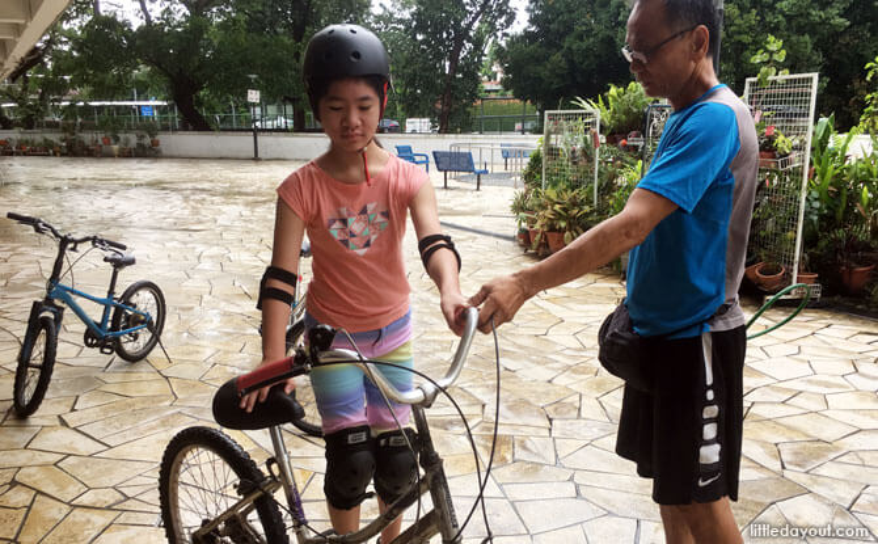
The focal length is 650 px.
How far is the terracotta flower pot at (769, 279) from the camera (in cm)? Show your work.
Endpoints: (754, 273), (786, 273)
True span ~ 30.4 cm
Span in the image = 786 - 754 = 32 px
Distance = focal length * true span / span in the image = 650 * 30.4 / 32 = 617.5 cm
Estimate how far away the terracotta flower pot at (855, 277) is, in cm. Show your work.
Endpoints: (838, 272), (875, 272)
True span ~ 35.0 cm
Span in the image = 875 - 838 = 37 px
Distance = focal length * true span / span in the image = 650 * 35.0 / 37 = 614.9 cm
